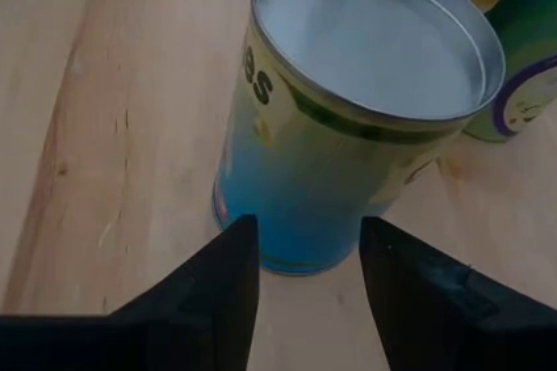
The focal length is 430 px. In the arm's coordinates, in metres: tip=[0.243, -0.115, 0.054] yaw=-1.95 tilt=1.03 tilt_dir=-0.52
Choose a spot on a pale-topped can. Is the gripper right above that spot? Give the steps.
Pale-topped can: at (367, 97)
Spot straight below the gripper: (266, 317)
Gap right in the image ~ 0.004 m
Gap up in the image ~ 0.021 m
Image right, in the arm's axes = (cos(yaw), sin(yaw)) = (cos(-1.95), sin(-1.95)) = (-0.370, -0.929)
Image up, in the arm's axes = (-sin(yaw), cos(yaw)) = (0.929, -0.370)
Move = gap right * image right + gap up * image up = 0.004 * (-0.370, -0.929) + 0.021 * (0.929, -0.370) = (0.018, -0.011) m
New position = tip + move = (0.243, -0.115) + (0.018, -0.011) = (0.261, -0.126) m
Length of the move = sqrt(0.018**2 + (-0.011)**2) = 0.021 m
Lined up (within 0.02 m)? 0.021 >= 0.02, so no
